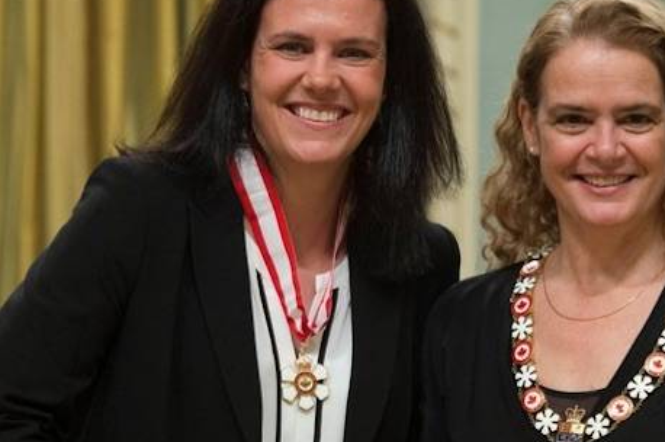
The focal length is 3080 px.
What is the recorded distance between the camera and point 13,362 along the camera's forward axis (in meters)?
4.11

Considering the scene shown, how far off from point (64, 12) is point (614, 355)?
232cm

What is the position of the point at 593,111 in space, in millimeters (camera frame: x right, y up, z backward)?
(353, 149, -4162)

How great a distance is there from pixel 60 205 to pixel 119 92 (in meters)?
0.27

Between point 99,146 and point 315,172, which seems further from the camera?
point 99,146

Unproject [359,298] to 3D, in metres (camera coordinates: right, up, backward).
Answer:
(0.04, -0.12, -4.56)

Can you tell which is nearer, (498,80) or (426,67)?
(426,67)

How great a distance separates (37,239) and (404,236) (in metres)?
1.73

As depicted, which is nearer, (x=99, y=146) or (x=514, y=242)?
(x=514, y=242)

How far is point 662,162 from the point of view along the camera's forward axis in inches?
164

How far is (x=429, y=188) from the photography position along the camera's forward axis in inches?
188

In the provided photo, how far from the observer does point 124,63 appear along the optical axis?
20.7 ft

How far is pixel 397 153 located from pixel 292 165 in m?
0.26

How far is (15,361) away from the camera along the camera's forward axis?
411 cm

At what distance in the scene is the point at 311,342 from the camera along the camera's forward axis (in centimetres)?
444

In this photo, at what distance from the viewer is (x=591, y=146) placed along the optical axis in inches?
163

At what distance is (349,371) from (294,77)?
44 cm

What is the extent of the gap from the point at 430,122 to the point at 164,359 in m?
0.71

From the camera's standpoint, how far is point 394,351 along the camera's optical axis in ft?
14.8

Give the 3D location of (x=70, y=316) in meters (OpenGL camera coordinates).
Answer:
(-0.35, -0.13, -4.12)

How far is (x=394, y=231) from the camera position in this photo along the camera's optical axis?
15.2 ft
